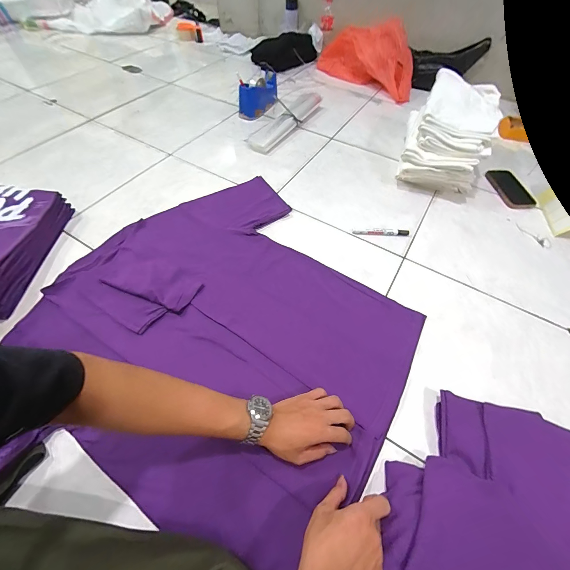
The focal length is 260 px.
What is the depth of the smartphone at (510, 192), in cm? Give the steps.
Edges: (491, 169), (525, 208)
Actual span across the line of sight ≈ 15.1 cm
Span in pixels = sqrt((525 - 491)^2 + (208 - 169)^2) = 52 px
Depth = focal length * actual span / span in pixels = 260 * 15.1 / 52 = 75.5 cm
